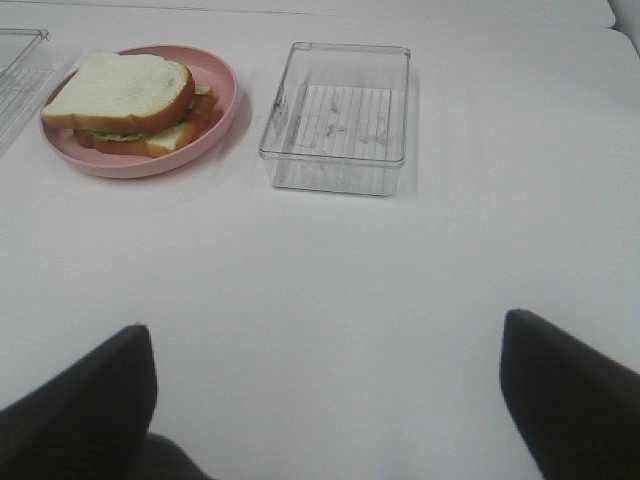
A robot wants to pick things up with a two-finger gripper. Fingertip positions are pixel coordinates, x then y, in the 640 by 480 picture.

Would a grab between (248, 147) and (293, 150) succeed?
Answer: Yes

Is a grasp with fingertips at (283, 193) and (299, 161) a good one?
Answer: Yes

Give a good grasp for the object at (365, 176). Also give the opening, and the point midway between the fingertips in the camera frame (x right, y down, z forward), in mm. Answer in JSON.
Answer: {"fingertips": [[256, 154], [284, 146]], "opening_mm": 28, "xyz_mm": [-48, -69, 483]}

